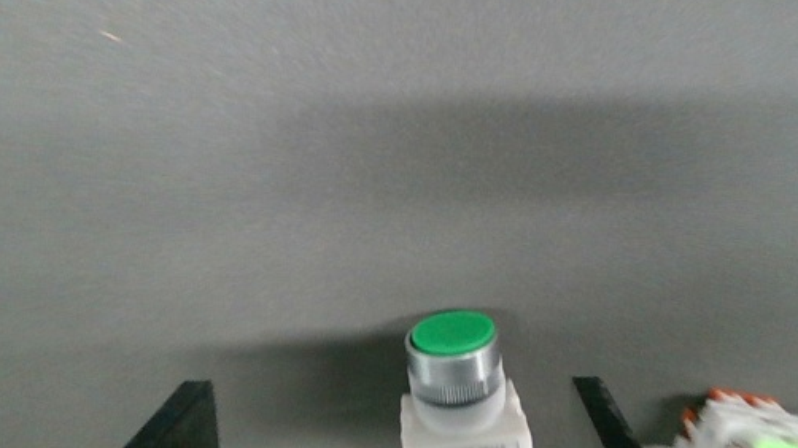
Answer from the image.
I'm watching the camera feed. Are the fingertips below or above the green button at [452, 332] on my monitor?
In the picture, the fingertips are below the green button at [452, 332].
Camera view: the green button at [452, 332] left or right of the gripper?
Confirmed: right.
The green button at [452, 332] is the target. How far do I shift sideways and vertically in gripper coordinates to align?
Shift 0.015 m right and 0.020 m up.
